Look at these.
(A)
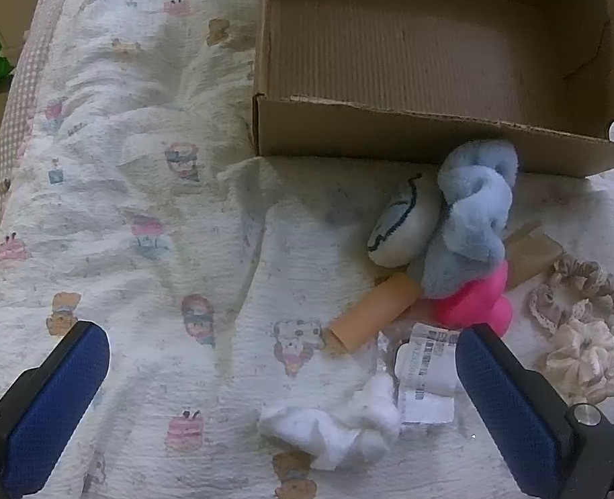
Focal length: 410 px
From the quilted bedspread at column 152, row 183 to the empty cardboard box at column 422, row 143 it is 15.9 cm.
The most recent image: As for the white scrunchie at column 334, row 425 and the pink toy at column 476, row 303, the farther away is the pink toy.
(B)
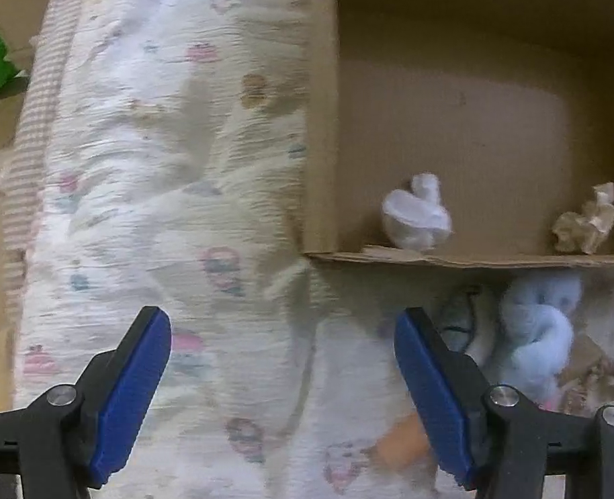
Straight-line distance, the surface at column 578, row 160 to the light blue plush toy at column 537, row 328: 18.2 cm.
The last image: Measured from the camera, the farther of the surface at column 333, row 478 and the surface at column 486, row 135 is the surface at column 486, row 135.
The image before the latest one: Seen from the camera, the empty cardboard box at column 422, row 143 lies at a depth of 22.0 cm.
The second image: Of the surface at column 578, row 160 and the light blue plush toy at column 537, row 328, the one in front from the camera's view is the light blue plush toy at column 537, row 328.
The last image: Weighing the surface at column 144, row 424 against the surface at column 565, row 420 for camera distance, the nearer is the surface at column 565, row 420.
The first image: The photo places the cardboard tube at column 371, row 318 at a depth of 21.3 cm.
